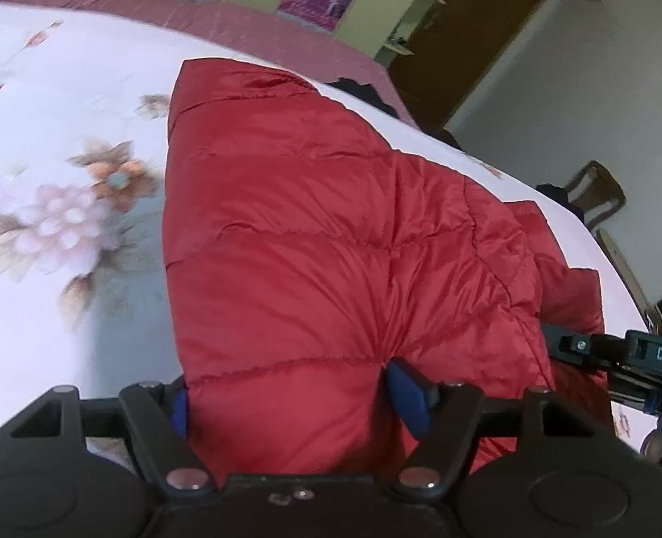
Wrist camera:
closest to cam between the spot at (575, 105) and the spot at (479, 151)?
the spot at (575, 105)
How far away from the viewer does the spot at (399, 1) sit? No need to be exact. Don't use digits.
two hundred eleven centimetres
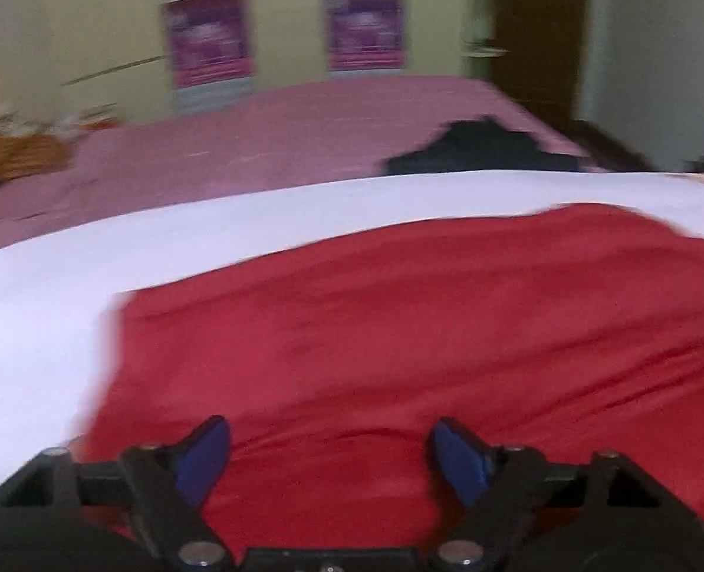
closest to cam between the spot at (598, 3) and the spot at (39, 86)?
the spot at (39, 86)
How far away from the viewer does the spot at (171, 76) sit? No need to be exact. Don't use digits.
one hundred ninety-one centimetres
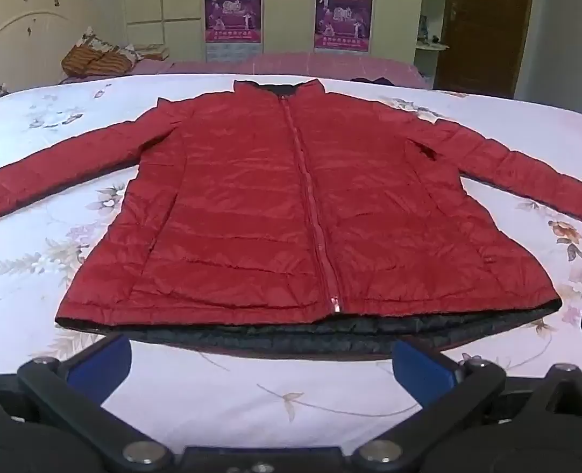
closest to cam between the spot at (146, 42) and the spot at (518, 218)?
the spot at (518, 218)
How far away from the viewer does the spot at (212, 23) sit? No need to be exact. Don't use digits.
two hundred forty-four centimetres
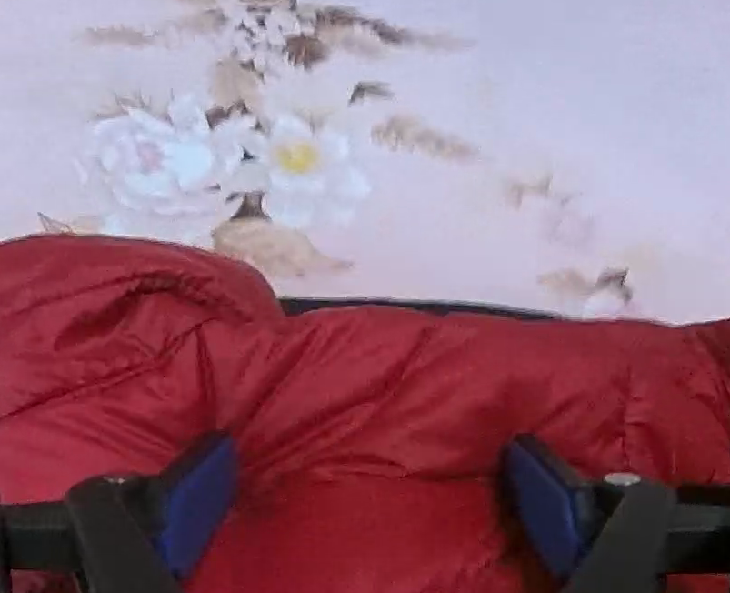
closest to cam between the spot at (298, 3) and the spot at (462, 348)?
the spot at (462, 348)
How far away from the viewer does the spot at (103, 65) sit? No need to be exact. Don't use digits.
thirty-three centimetres
